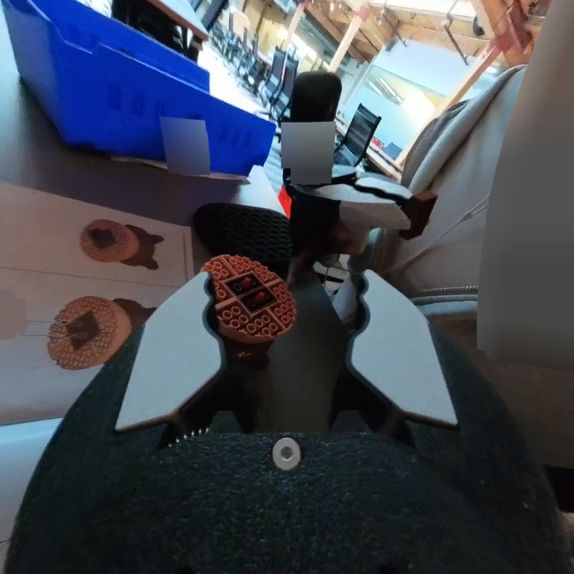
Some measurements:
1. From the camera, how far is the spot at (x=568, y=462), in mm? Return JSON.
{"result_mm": 198}
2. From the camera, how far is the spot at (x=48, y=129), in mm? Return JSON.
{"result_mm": 275}
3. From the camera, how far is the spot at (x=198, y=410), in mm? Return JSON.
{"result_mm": 66}
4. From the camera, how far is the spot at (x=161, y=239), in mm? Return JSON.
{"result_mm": 251}
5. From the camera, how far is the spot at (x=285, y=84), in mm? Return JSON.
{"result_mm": 3466}
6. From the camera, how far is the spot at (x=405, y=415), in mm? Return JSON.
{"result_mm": 60}
